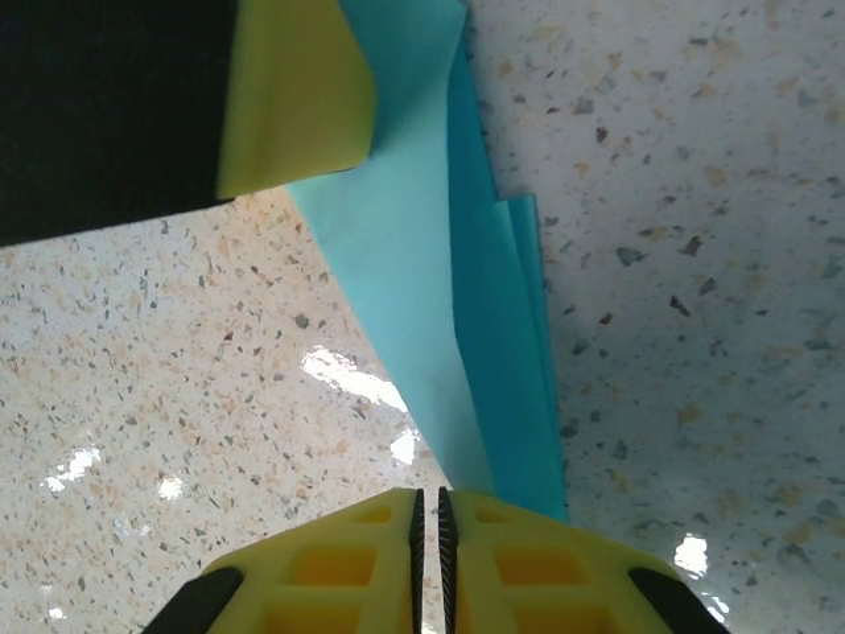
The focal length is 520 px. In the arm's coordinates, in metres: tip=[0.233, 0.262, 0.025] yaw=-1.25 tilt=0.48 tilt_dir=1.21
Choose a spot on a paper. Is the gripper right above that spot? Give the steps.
Paper: pixel (436, 260)
Spot straight below the gripper: (460, 477)
Error right in the image ≈ -0.004 m
Error up in the image ≈ 0.045 m
Image right, in the arm's axes = (cos(yaw), sin(yaw)) = (cos(-1.25), sin(-1.25)) = (0.315, -0.949)
Image up, in the arm's axes = (-sin(yaw), cos(yaw)) = (0.949, 0.315)
Move = error right × image right + error up × image up = -0.004 × (0.315, -0.949) + 0.045 × (0.949, 0.315) = (0.041, 0.018) m
New position = tip + move = (0.233, 0.262) + (0.041, 0.018) = (0.274, 0.280) m
Length of the move = √(0.041² + 0.018²) = 0.045 m
Lined up (within 0.02 m)? 0.045 ≥ 0.02, so no
